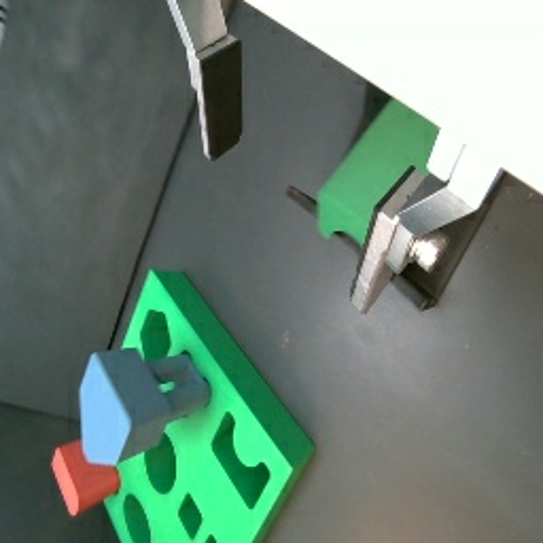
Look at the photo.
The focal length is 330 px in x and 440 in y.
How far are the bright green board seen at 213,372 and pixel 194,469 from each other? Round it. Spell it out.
eight centimetres
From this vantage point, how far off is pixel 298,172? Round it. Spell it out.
thirty-five centimetres
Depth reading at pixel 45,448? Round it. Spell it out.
forty-eight centimetres
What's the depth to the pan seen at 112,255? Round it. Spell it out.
not visible
